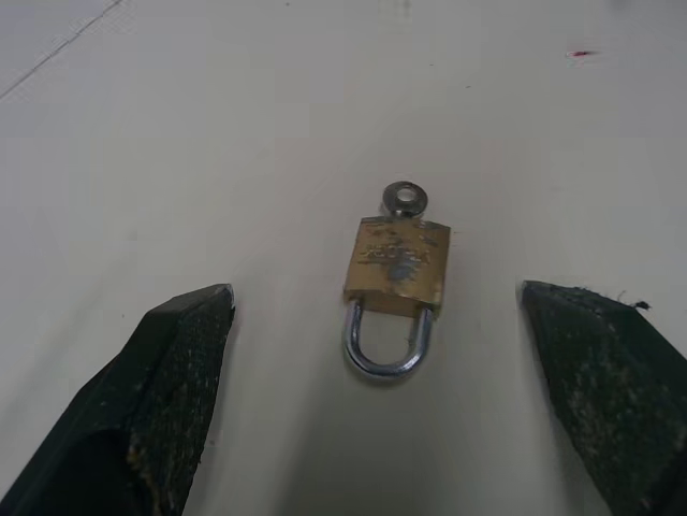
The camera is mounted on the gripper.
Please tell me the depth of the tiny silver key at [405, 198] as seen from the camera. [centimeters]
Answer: 11.6 centimeters.
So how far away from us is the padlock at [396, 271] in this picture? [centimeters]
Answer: 9.9 centimeters.
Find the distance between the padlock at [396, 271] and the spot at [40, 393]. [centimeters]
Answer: 9.3 centimeters.
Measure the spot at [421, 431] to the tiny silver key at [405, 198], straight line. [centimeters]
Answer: 6.0 centimeters.
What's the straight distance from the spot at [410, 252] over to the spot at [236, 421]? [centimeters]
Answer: 5.6 centimeters.
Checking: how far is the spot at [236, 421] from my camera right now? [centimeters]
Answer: 9.5 centimeters.
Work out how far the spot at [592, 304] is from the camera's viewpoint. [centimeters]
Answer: 7.7 centimeters.
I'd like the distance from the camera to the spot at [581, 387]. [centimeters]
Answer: 7.6 centimeters.
